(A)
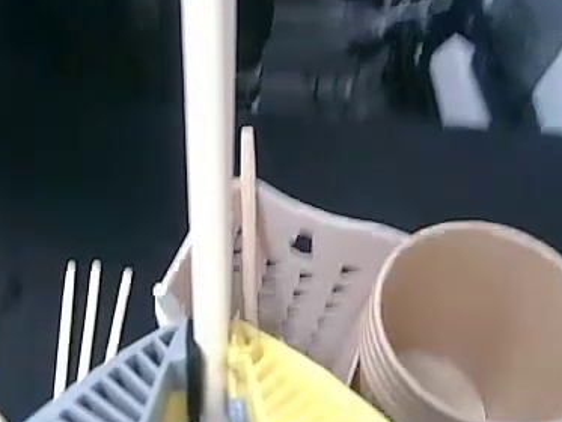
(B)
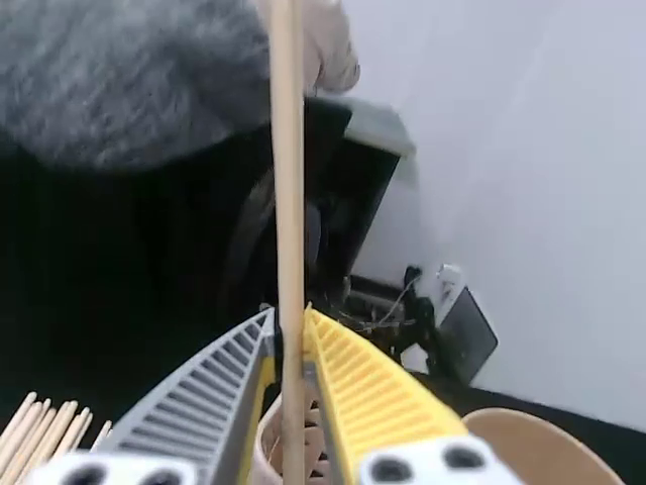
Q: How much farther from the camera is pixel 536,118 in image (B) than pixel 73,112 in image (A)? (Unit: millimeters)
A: 715 millimeters
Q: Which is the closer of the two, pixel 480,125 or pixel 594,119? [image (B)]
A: Pixel 594,119
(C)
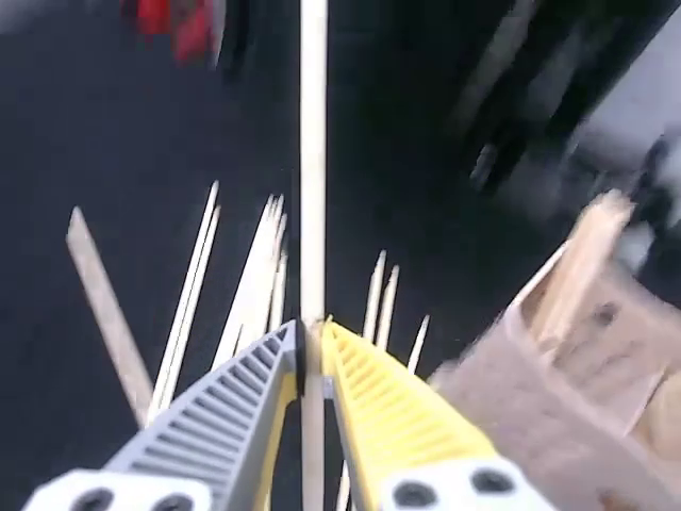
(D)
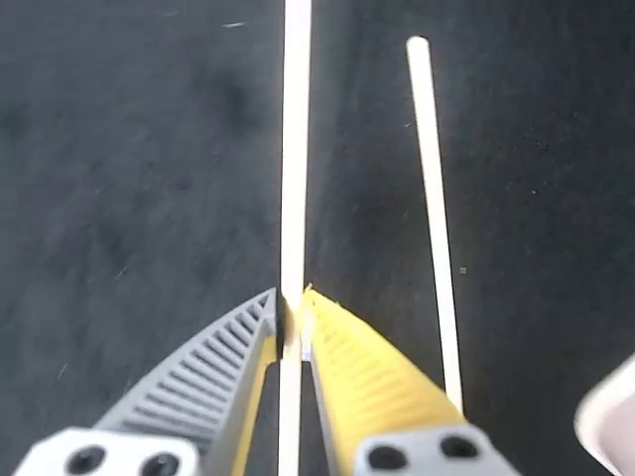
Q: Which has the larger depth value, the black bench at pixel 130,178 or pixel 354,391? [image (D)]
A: The black bench at pixel 130,178
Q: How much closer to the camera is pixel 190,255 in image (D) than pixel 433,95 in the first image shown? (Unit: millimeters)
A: 1216 millimeters
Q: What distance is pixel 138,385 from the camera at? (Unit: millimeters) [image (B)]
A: Around 374 millimeters
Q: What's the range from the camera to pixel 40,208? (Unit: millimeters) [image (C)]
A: Around 397 millimeters
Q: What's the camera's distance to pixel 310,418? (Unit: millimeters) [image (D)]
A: Around 185 millimeters
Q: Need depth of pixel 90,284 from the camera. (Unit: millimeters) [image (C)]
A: Around 365 millimeters
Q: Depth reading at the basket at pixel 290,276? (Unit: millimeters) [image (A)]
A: Around 315 millimeters
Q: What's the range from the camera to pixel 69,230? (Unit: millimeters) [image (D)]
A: Around 175 millimeters
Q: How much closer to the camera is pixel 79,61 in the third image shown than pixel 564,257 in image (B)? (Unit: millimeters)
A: 486 millimeters
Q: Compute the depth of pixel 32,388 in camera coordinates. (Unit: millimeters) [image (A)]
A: Around 372 millimeters
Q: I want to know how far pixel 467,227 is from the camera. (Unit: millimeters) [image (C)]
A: Around 489 millimeters
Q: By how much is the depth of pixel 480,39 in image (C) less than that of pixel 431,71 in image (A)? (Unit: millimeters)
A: 908 millimeters
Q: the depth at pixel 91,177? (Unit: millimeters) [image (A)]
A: Around 454 millimeters
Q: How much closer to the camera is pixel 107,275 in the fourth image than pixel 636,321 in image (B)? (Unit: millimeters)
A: 628 millimeters
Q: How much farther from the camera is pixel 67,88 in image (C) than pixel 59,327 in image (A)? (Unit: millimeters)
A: 93 millimeters
